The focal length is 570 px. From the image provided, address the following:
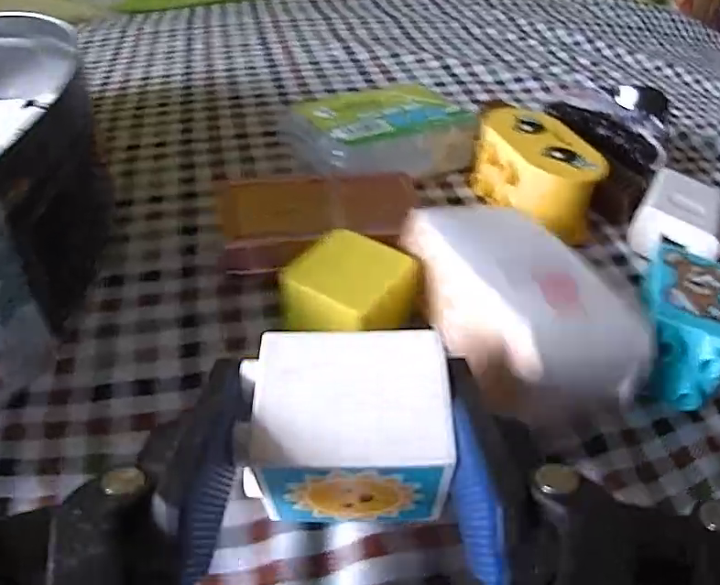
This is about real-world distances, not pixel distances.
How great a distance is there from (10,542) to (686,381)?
0.561 feet

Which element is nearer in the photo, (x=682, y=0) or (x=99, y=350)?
(x=99, y=350)

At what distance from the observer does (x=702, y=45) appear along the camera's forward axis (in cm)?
48.0

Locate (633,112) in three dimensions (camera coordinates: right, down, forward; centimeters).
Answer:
(13.7, -8.6, 24.5)

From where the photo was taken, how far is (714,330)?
5.42 inches

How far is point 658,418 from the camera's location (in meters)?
0.152

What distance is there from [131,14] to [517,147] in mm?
404

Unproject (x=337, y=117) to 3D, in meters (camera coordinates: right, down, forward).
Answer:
(-0.009, -0.073, 0.228)

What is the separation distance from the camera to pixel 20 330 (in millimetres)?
142

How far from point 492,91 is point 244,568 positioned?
0.981 feet

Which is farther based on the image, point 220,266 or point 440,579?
point 220,266

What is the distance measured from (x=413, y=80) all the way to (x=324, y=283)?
0.221 metres

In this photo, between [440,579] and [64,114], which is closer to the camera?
[440,579]

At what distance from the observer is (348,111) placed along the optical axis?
9.18 inches

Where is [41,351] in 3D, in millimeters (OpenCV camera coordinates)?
(-98, 20, 153)

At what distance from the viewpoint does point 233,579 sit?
0.115 meters

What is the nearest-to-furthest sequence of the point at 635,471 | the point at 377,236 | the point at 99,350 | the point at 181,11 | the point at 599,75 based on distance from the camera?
the point at 635,471 → the point at 99,350 → the point at 377,236 → the point at 599,75 → the point at 181,11

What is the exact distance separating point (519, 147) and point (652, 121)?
0.091 metres

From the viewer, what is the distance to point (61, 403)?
5.72 inches

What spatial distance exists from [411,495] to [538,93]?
0.294 meters

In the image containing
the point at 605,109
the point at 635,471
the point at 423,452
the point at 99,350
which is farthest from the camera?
the point at 605,109

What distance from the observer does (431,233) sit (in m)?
0.168

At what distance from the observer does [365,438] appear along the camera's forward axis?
3.91 inches
